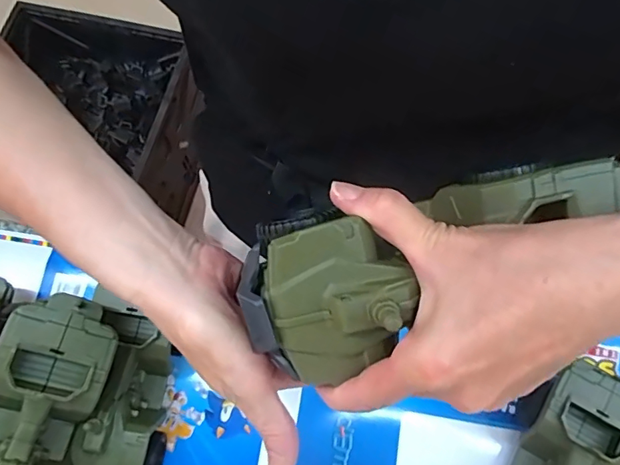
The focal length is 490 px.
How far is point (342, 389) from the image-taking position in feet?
0.75

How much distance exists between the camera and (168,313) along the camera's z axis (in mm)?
229

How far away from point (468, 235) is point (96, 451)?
341mm

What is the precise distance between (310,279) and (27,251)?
1.383 ft

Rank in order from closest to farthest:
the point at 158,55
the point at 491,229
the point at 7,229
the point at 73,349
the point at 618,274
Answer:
the point at 618,274, the point at 491,229, the point at 73,349, the point at 7,229, the point at 158,55

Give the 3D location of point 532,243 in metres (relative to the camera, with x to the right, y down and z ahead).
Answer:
(0.084, 0.005, 0.186)

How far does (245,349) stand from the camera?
234mm

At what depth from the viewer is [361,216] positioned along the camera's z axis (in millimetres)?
216

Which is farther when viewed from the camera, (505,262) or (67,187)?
(67,187)

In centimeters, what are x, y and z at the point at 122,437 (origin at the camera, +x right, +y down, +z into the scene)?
(-15.3, 16.8, 39.0)

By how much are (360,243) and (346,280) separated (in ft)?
0.06

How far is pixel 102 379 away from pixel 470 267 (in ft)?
0.97

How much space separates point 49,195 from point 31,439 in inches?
8.07

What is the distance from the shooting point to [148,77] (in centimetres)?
115.6

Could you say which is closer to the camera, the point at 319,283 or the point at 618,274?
the point at 618,274

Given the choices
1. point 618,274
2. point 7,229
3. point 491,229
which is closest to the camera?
point 618,274

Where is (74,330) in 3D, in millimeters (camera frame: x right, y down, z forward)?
(-177, 74, 362)

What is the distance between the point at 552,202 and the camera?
221 mm

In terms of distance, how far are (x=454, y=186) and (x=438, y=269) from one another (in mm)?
62

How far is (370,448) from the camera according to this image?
44.6 cm

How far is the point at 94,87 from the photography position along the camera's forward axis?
3.869 feet

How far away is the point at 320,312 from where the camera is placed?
0.22 meters
